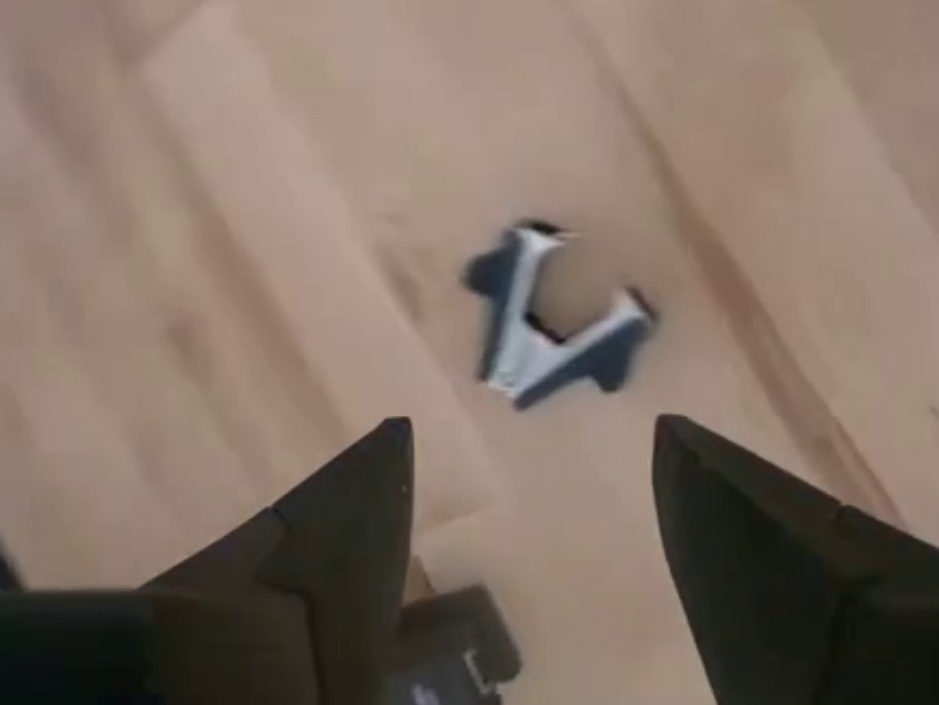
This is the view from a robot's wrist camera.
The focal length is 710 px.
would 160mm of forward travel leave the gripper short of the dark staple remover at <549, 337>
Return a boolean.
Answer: false
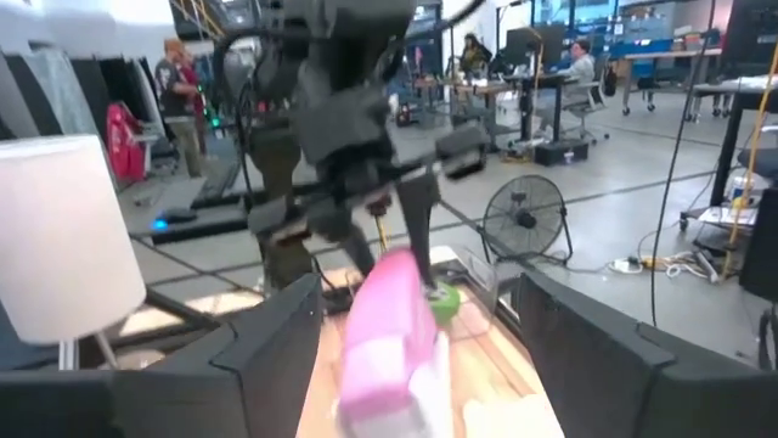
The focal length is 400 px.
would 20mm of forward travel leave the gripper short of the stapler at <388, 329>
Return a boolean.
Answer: true
